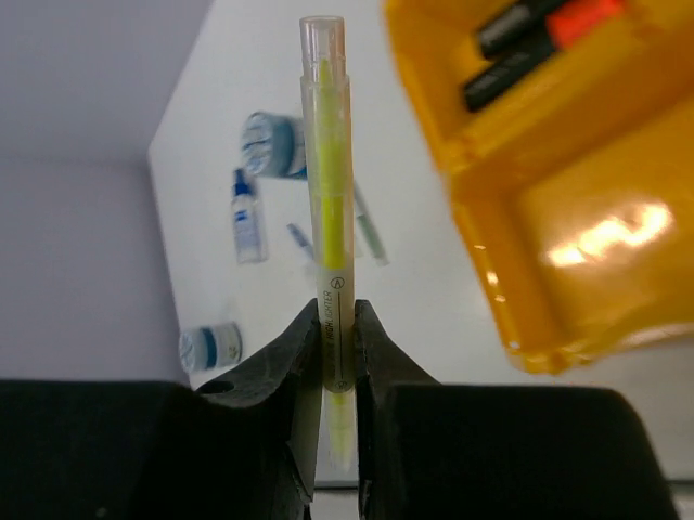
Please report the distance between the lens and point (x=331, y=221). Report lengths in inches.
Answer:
3.8in
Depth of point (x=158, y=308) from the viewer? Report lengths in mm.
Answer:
871mm
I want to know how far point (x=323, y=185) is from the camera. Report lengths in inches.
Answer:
3.6in
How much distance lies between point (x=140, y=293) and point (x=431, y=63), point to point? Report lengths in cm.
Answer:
77.2cm
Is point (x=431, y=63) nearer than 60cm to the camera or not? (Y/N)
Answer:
Y
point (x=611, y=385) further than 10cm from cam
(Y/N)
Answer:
Y
